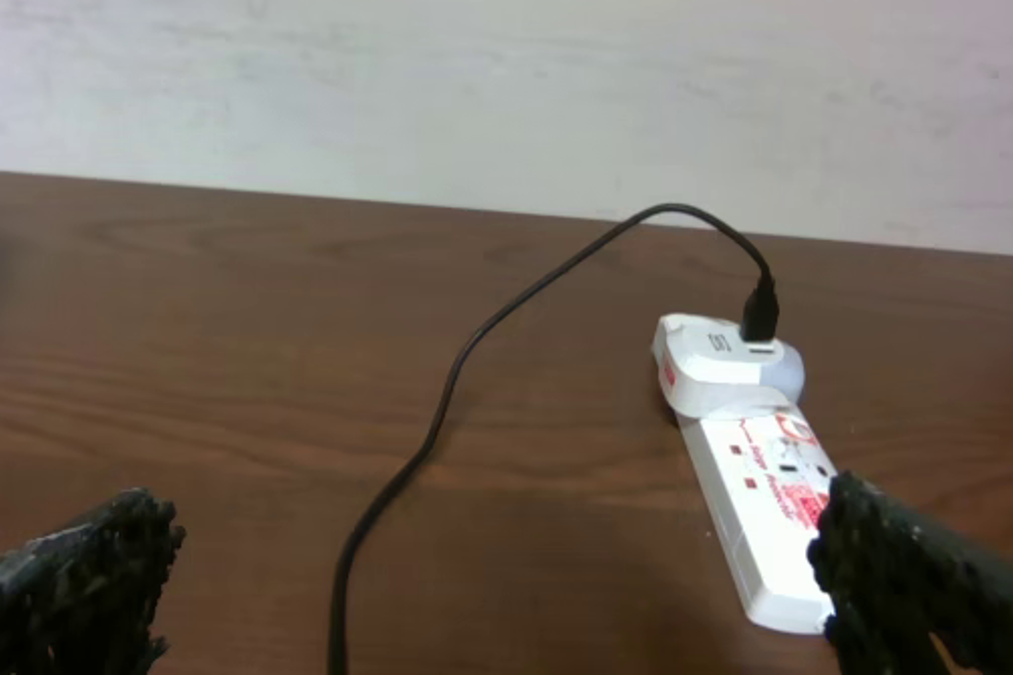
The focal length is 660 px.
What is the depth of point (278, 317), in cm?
43.8
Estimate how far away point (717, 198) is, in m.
0.604
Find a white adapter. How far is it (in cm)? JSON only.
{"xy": [732, 381], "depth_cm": 32.4}
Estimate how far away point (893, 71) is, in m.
0.544
